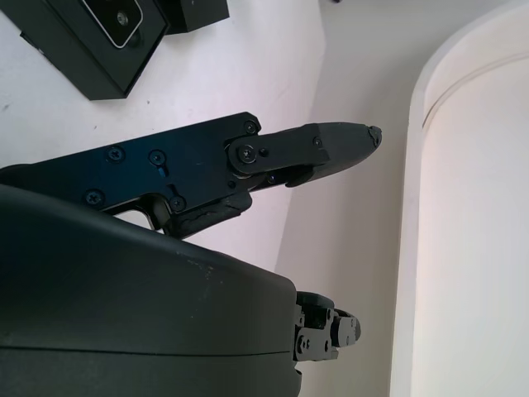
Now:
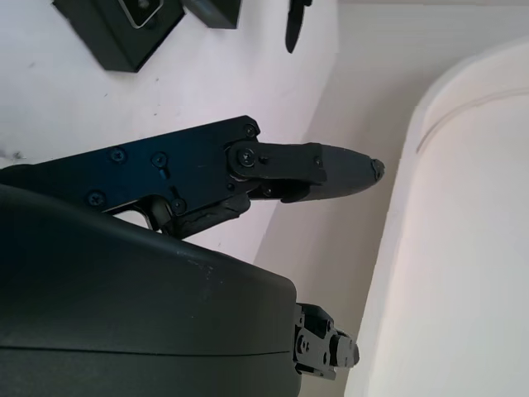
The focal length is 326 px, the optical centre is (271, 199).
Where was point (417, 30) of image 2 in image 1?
[401, 7]
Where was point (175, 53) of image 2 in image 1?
[163, 69]
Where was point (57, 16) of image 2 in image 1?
[27, 48]
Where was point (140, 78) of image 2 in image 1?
[130, 103]
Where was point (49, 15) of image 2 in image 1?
[18, 47]
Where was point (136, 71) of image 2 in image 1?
[125, 96]
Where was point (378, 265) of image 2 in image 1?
[401, 256]
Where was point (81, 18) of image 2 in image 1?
[55, 47]
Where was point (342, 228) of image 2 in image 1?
[356, 221]
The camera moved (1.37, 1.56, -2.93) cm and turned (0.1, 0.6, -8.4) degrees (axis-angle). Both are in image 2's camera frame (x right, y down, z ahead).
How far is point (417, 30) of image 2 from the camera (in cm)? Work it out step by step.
Same point in image 1: (401, 7)
Lens distortion: small
With the camera's turn undone = (401, 7) rotated by (-0.1, -0.6, 8.4) degrees = (423, 29)
Disparity in x = 423 - 417 = 6 px, too small to triangulate
Depth by eye ≈ 127.0 cm
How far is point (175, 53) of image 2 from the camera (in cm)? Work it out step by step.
Same point in image 1: (163, 69)
Lens distortion: small
With the camera's turn undone = (163, 69) rotated by (-0.1, -0.6, 8.4) degrees = (179, 55)
Disparity in x = 179 - 175 = 4 px, too small to triangulate
Depth by eye ≈ 35.7 cm
